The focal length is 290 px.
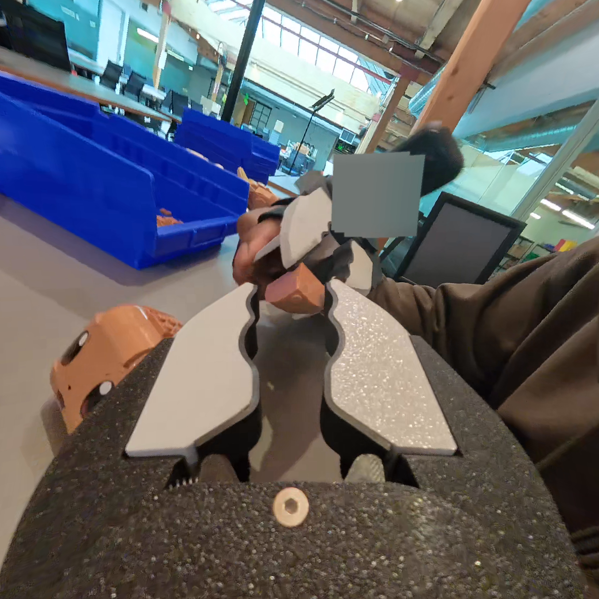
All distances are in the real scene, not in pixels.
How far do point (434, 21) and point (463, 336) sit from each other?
5.585 metres

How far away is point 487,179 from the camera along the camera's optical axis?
3876mm

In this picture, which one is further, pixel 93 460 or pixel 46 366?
pixel 46 366

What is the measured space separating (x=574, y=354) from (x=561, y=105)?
3.970 meters

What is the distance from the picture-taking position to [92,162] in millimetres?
264

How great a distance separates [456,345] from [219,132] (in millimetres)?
951

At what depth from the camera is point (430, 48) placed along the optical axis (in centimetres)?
501.9

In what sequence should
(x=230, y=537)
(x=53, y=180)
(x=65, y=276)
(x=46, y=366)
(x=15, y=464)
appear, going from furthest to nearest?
(x=53, y=180) → (x=65, y=276) → (x=46, y=366) → (x=15, y=464) → (x=230, y=537)

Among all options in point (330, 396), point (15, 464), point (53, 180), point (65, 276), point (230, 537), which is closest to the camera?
point (230, 537)

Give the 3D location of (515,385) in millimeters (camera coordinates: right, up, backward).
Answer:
(238, -96, -327)

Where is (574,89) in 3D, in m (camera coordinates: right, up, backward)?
(2.458, 1.867, -2.741)

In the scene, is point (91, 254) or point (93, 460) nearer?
point (93, 460)

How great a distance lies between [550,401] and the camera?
0.859 feet

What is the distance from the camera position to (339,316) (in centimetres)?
10.3

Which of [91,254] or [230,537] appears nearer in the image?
[230,537]

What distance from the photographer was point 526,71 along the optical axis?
378.7cm

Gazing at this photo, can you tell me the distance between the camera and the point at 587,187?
426.0 cm

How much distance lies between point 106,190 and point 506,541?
1.118ft

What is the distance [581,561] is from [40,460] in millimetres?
334

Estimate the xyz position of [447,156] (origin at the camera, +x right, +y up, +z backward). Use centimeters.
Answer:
(10.5, 10.1, -21.4)

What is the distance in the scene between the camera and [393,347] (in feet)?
0.294

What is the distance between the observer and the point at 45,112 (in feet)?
1.305

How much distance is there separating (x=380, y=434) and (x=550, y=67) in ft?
16.239
